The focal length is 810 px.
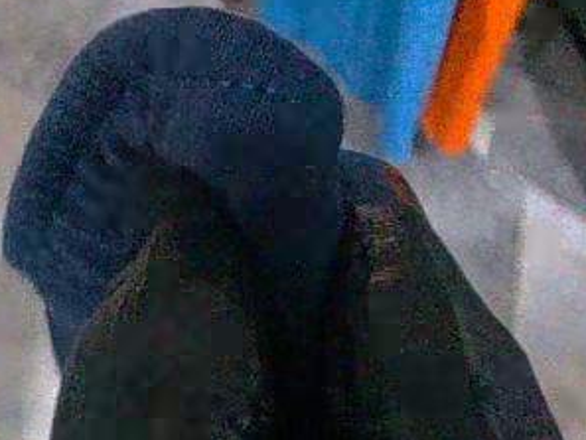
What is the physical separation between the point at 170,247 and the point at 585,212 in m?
1.135

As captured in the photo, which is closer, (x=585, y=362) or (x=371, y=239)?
(x=371, y=239)

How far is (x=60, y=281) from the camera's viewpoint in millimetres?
100

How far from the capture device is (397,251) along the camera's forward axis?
71 mm

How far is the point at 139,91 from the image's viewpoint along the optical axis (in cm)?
8.0

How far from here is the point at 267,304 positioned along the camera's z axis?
2.72 inches

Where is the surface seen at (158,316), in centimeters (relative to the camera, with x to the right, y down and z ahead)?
(-1.1, 0.7, 6.2)

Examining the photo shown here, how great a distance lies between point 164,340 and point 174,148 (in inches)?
0.85

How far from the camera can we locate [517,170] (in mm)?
1163

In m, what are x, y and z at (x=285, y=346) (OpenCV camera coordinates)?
(-0.001, 0.011, 0.070)

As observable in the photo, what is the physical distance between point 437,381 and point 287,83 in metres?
0.029

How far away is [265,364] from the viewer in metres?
0.062

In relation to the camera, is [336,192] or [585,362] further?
[585,362]

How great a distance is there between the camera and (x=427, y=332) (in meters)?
0.065

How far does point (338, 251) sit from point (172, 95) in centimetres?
2.2

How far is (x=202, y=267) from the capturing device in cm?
6.6

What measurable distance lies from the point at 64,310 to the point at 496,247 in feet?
3.282

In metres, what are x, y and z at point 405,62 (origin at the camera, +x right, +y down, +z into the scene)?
(0.137, -0.194, 0.979)

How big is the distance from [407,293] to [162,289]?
0.79 inches

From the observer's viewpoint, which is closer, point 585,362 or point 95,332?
point 95,332

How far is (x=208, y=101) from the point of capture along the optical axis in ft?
0.243
